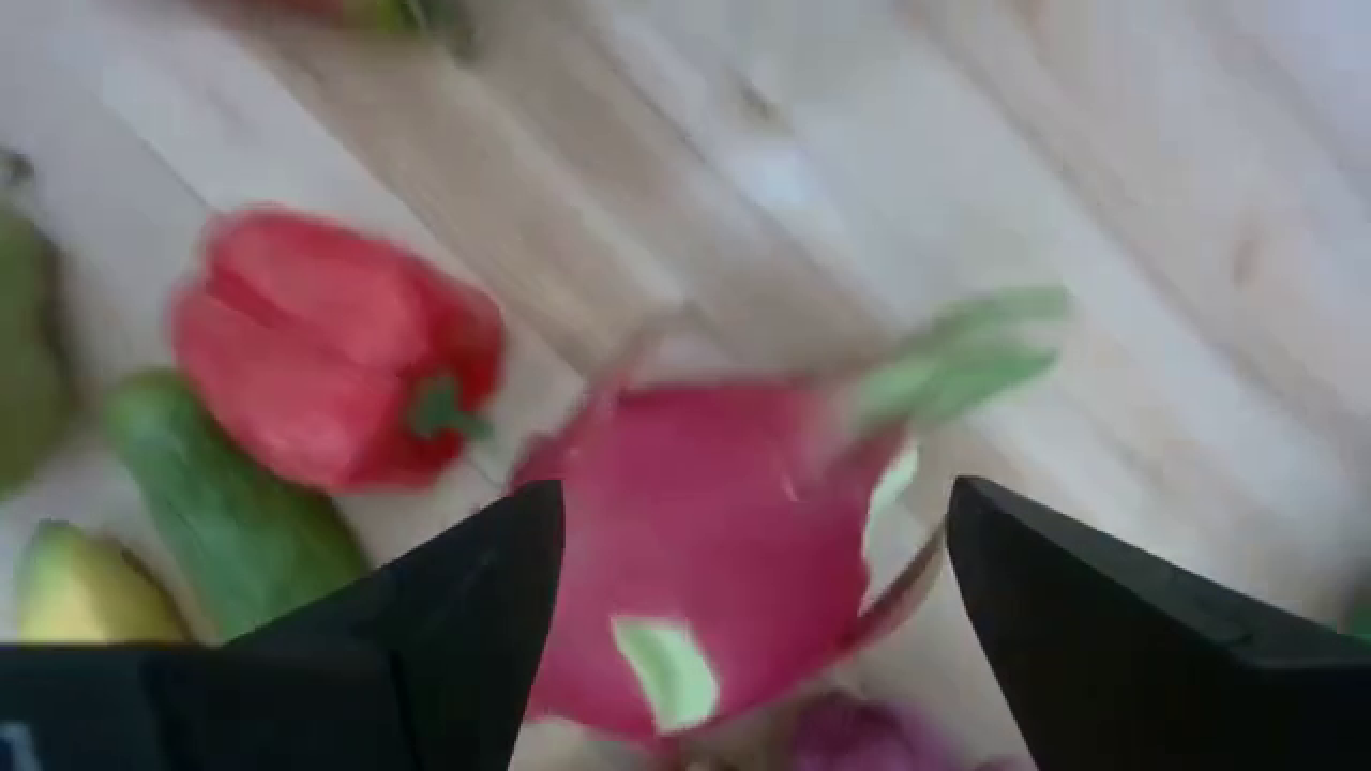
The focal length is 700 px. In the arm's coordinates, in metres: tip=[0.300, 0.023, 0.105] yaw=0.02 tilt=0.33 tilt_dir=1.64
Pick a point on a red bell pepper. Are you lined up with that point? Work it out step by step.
Red bell pepper: pixel (322, 352)
Where the gripper would land: (739, 464)
Error right in the picture ≈ -0.103 m
Error up in the picture ≈ 0.025 m
Picture right, in the arm's axes = (cos(yaw), sin(yaw)) = (cos(0.02), sin(0.02)) = (1.000, 0.020)
Picture up, in the arm's axes = (-sin(yaw), cos(yaw)) = (-0.020, 1.000)
Move = error right × picture right + error up × picture up = -0.103 × (1.000, 0.020) + 0.025 × (-0.020, 1.000) = (-0.103, 0.023) m
Goal = tip + move = (0.300, 0.023) + (-0.103, 0.023) = (0.197, 0.046) m
Distance to move = √((-0.103)² + 0.023²) = 0.106 m
Lined up (within 0.02 m)? 0.106 ≥ 0.02, so no
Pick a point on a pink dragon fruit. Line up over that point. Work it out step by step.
Pink dragon fruit: pixel (718, 545)
Where the gripper would land: (739, 464)
Error right in the picture ≈ -0.004 m
Error up in the picture ≈ -0.017 m
Picture right, in the arm's axes = (cos(yaw), sin(yaw)) = (cos(0.02), sin(0.02)) = (1.000, 0.020)
Picture up, in the arm's axes = (-sin(yaw), cos(yaw)) = (-0.020, 1.000)
Move = error right × picture right + error up × picture up = -0.004 × (1.000, 0.020) + (-0.017) × (-0.020, 1.000) = (-0.004, -0.017) m
Goal = tip + move = (0.300, 0.023) + (-0.004, -0.017) = (0.296, 0.006) m
Distance to move = √((-0.004)² + (-0.017)²) = 0.017 m
Lined up to begin with (within 0.02 m)? 0.017 < 0.02, so yes
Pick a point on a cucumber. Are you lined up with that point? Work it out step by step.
Cucumber: pixel (215, 504)
Where the gripper would land: (739, 464)
Error right in the picture ≈ -0.147 m
Error up in the picture ≈ -0.018 m
Picture right, in the arm's axes = (cos(yaw), sin(yaw)) = (cos(0.02), sin(0.02)) = (1.000, 0.020)
Picture up, in the arm's axes = (-sin(yaw), cos(yaw)) = (-0.020, 1.000)
Move = error right × picture right + error up × picture up = -0.147 × (1.000, 0.020) + (-0.018) × (-0.020, 1.000) = (-0.147, -0.021) m
Goal = tip + move = (0.300, 0.023) + (-0.147, -0.021) = (0.153, 0.002) m
Distance to move = √((-0.147)² + (-0.021)²) = 0.148 m
Lined up (within 0.02 m)? 0.148 ≥ 0.02, so no
